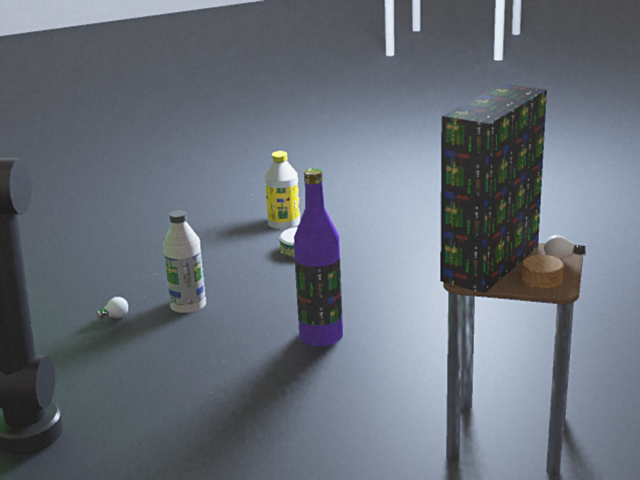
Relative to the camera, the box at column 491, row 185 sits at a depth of 3.8 feet.
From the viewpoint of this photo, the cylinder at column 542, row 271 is 4.0 feet away.
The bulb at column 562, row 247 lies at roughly 4.2 feet from the camera.
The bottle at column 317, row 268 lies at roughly 5.2 feet from the camera.
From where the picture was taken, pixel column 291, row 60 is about 11.2 feet away.
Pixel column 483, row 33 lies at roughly 12.0 feet from the camera.
